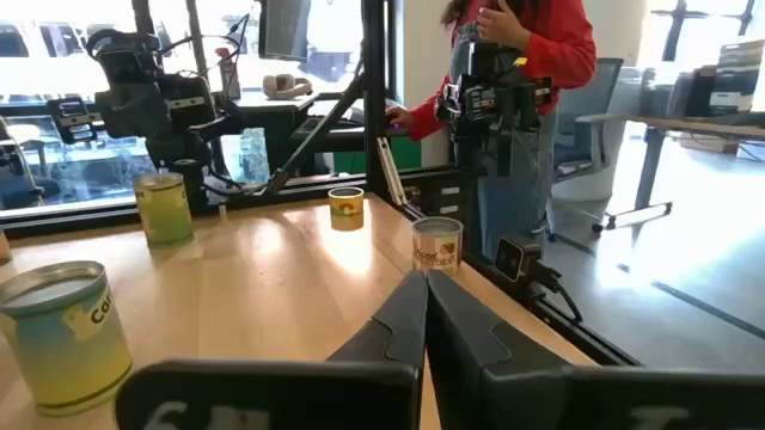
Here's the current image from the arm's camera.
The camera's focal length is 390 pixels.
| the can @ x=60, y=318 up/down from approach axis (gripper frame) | 0.107m down |
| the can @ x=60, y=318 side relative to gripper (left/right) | left |
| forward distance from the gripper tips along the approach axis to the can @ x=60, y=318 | 0.138m |
